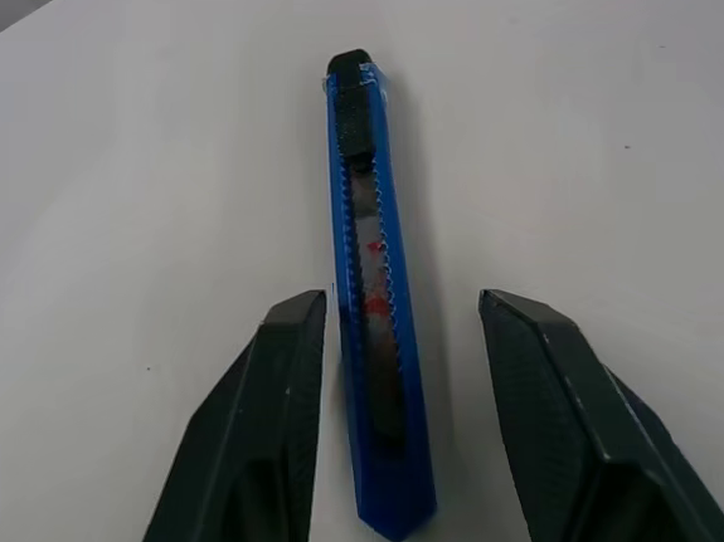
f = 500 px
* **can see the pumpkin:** false
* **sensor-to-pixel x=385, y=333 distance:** 106 millimetres
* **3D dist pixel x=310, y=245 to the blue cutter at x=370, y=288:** 26 millimetres
